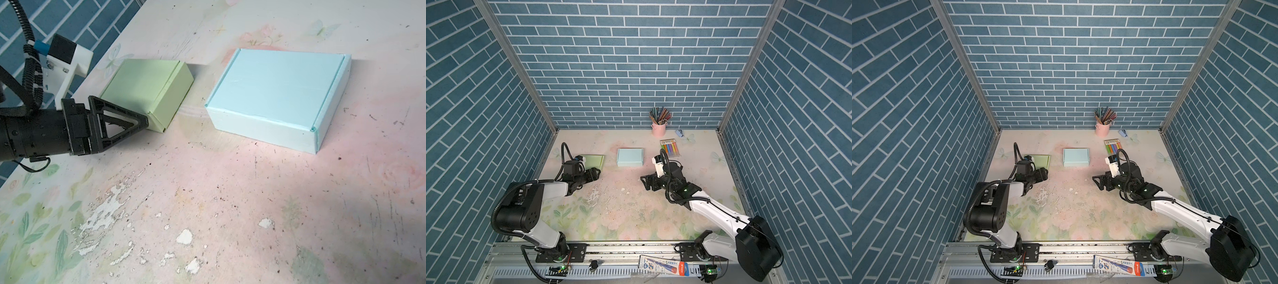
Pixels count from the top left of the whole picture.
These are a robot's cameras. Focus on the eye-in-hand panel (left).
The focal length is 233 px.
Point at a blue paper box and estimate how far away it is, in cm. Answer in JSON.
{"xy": [276, 88], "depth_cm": 28.1}
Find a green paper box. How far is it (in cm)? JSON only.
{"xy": [148, 91], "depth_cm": 37.8}
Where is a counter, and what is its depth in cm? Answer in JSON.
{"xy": [250, 186], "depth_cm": 28.6}
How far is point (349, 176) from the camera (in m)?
0.248
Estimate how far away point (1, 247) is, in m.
0.418
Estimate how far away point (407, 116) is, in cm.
25.3
